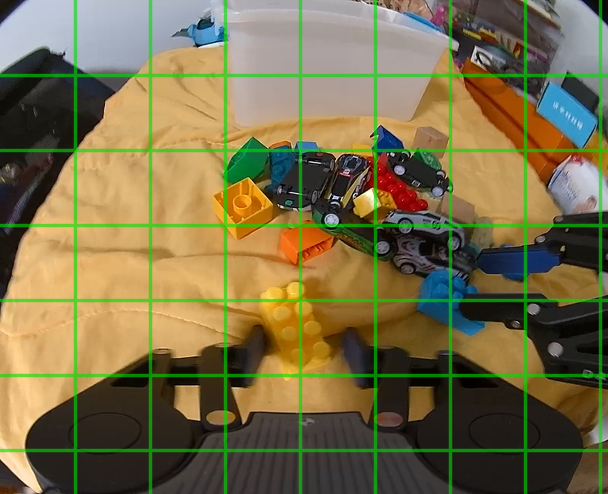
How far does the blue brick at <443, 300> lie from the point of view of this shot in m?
0.153 m
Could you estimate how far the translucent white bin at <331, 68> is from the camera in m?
0.225 m
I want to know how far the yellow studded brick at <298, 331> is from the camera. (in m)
0.138 m
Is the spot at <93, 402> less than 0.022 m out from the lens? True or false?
False
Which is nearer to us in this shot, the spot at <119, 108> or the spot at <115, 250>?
The spot at <115, 250>
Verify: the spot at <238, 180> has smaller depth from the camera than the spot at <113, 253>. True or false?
False
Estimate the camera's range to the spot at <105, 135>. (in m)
0.237 m
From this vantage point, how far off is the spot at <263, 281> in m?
0.164 m
